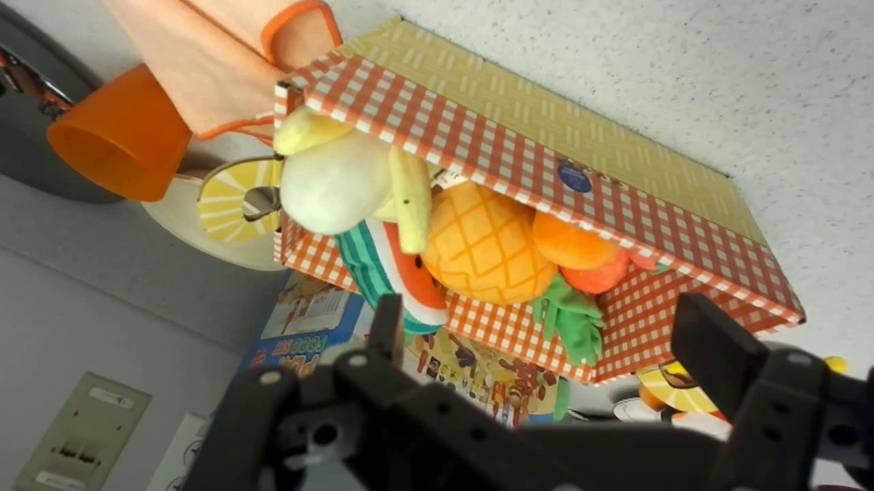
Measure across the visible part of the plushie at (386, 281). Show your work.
Actual size ≈ 4.5 cm
Edges: (364, 297), (419, 260)
Size in pixels = √((419 - 364)² + (297 - 260)²) = 66 px
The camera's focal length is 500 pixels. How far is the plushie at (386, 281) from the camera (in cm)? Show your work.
Depth = focal length × actual size / size in pixels = 500 × 4.5 / 66 = 34.1 cm
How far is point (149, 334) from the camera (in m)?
0.578
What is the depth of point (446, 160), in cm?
21.1
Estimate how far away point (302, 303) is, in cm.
48.7
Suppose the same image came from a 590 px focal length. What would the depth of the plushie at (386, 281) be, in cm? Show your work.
Depth = focal length × actual size / size in pixels = 590 × 4.5 / 66 = 40.2 cm
